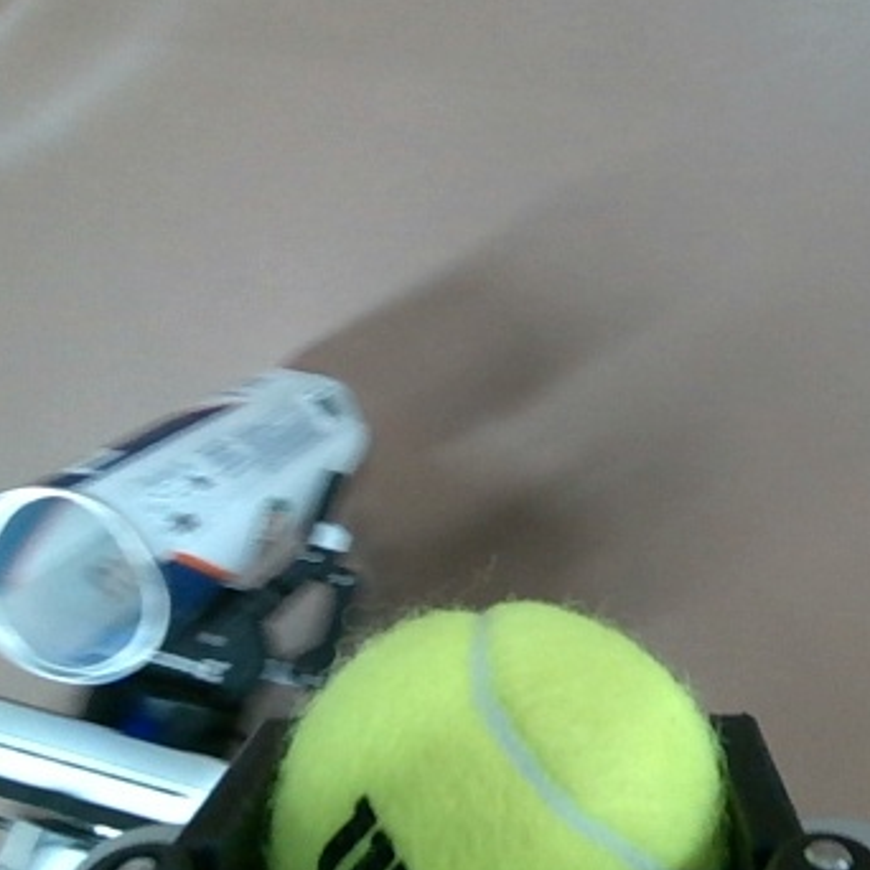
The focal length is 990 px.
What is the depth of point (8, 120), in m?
0.54
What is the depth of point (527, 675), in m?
0.12
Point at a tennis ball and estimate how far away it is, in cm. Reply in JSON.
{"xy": [497, 825], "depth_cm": 11.0}
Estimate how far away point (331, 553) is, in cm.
44.1
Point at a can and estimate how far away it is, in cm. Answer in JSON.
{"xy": [85, 563], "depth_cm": 32.6}
